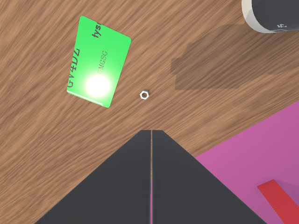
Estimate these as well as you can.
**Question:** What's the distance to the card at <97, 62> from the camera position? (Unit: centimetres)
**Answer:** 15.9 cm

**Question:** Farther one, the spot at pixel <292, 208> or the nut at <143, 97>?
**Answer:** the spot at pixel <292, 208>

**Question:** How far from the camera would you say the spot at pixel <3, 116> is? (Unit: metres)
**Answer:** 0.191 m

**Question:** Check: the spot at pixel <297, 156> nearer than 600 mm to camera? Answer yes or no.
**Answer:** no

